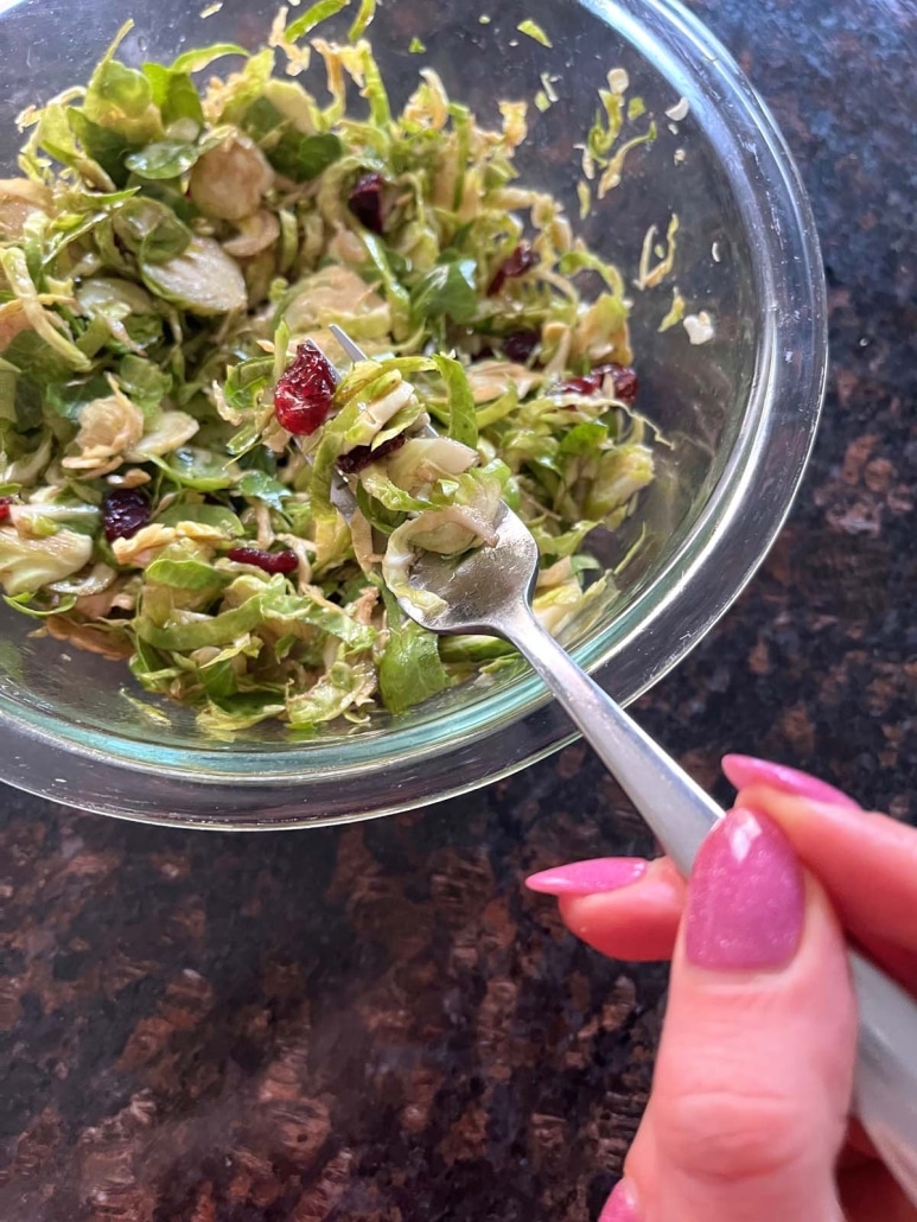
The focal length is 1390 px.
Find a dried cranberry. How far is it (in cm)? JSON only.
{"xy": [305, 392], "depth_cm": 22.6}
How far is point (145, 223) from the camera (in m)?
0.255
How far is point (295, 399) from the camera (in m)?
0.226
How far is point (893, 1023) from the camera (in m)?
0.174
